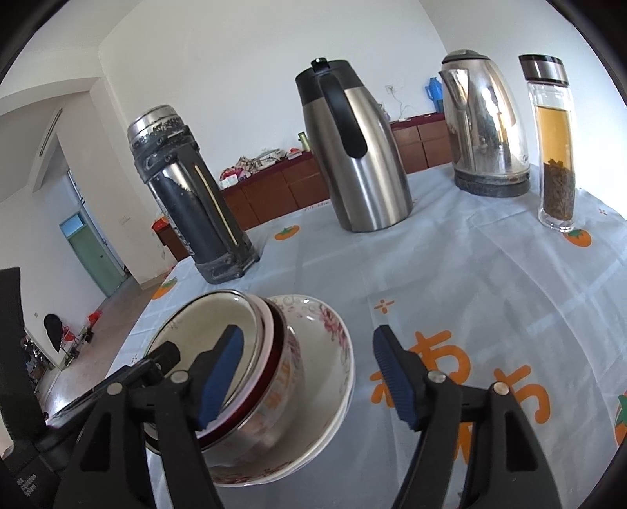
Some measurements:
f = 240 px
1. How far does the camera sit from the enamel bowl located at (203,329)?
It's 16.6 cm away.
2. How far does the camera sit from the spot at (431,112)?
It's 176.6 cm away.
3. How far does the camera sit from the spot at (245,144)?
It's 214.5 cm away.
4. How far does the camera sit from the spot at (203,187)?
It's 31.7 cm away.
5. How far does the camera sit from the spot at (285,197)?
It's 204.5 cm away.
6. How far does the camera sit from the spot at (499,326)?
It's 14.5 cm away.
7. Length of the straight line joining the enamel bowl located at (203,329) and the spot at (245,144)?
It comes to 242.4 cm.
8. What's the camera depth reading for the spot at (388,143)?
The camera is 29.2 cm from the spot at (388,143).
